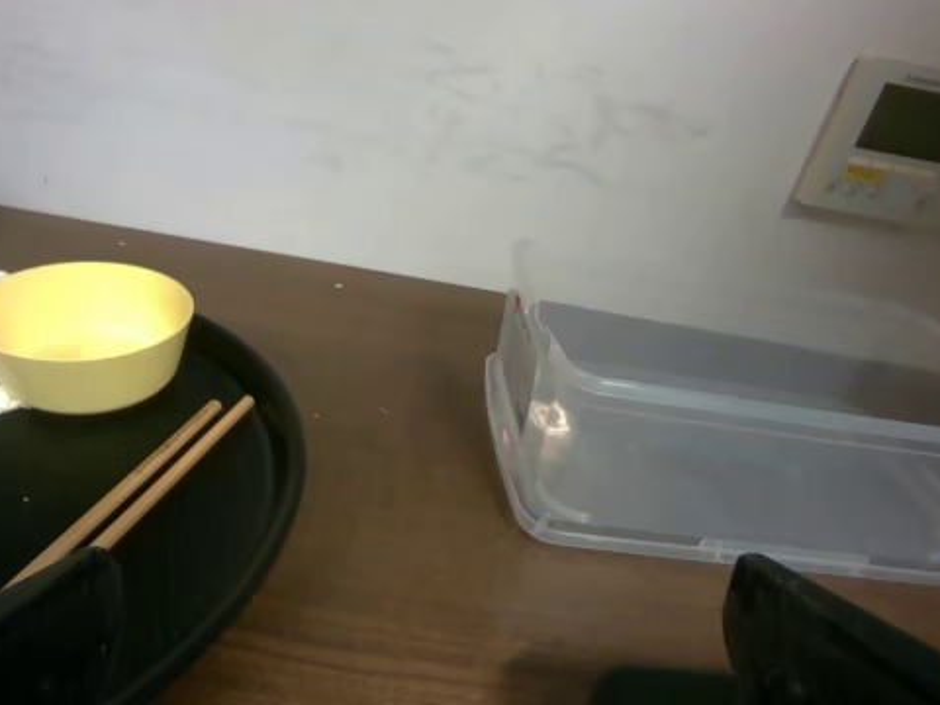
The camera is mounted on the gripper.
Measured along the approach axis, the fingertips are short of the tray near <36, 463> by 19.7 cm.
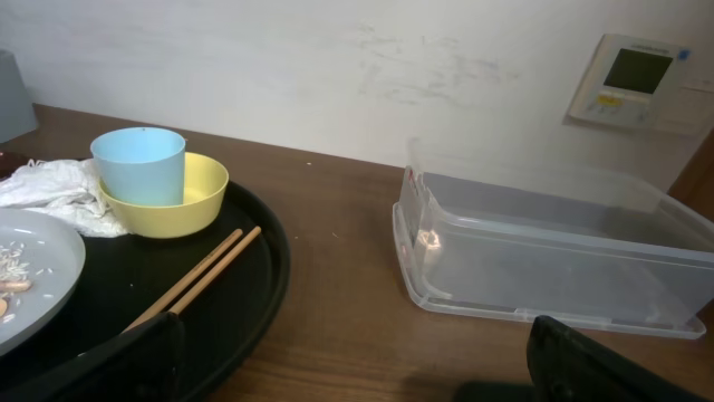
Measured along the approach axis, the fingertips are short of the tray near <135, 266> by 19.6 cm.
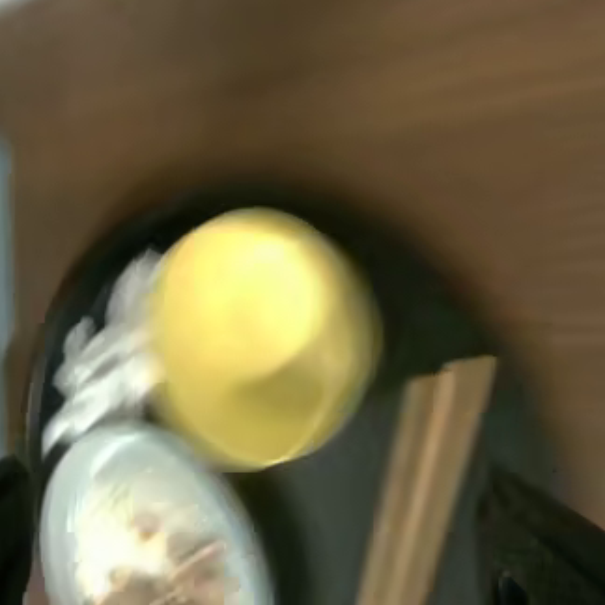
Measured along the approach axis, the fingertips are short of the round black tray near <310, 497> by 17.6 cm.
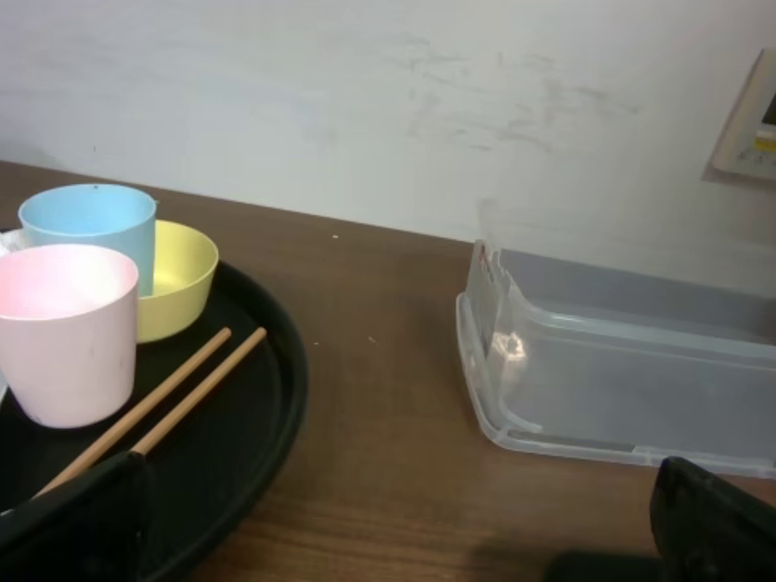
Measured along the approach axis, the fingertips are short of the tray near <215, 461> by 15.1 cm.
